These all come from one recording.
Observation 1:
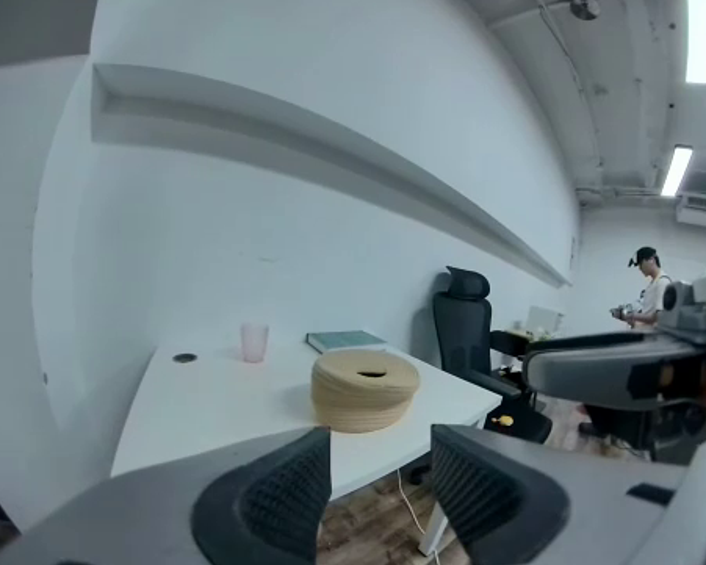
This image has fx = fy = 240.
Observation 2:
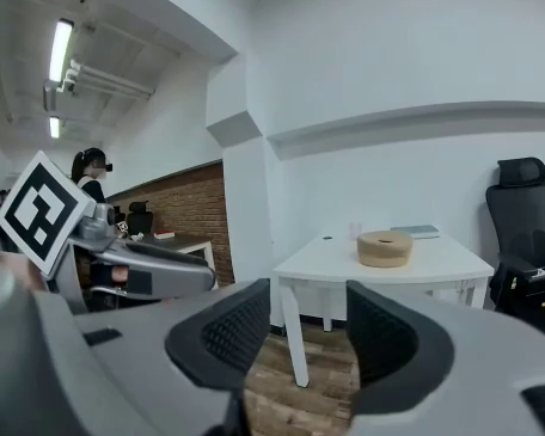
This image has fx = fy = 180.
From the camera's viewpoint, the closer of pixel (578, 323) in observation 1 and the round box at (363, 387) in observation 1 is the round box at (363, 387) in observation 1.
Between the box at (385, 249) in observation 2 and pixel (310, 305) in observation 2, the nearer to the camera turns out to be the box at (385, 249) in observation 2.
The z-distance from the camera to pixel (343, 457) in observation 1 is 301 mm.
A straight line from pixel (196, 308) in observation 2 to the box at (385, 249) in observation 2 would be 649 mm long.
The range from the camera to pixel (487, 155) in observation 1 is 1145 mm.
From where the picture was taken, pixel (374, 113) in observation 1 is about 728 mm away.
